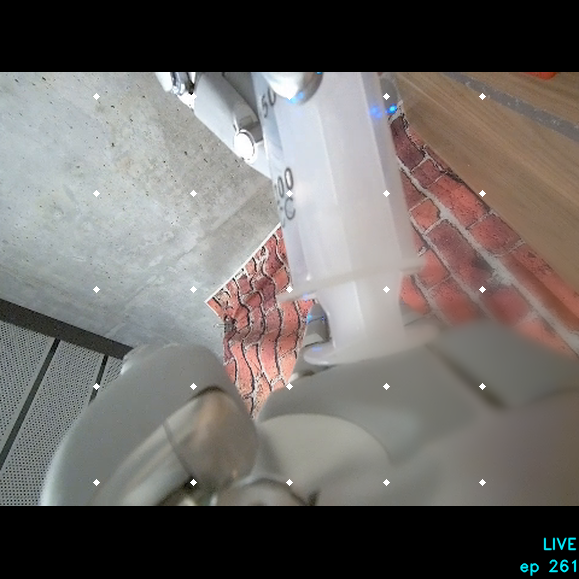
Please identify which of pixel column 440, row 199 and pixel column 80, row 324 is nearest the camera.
It looks like pixel column 440, row 199 is nearer.

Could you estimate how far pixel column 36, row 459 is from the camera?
Close to 98.0 centimeters.

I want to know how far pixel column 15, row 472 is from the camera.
That's 93.0 centimeters.

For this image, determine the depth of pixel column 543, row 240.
Estimated at 43.9 centimeters.

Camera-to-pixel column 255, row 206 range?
95.2 centimeters, roughly.

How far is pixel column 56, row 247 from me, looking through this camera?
97.5 centimeters or so.

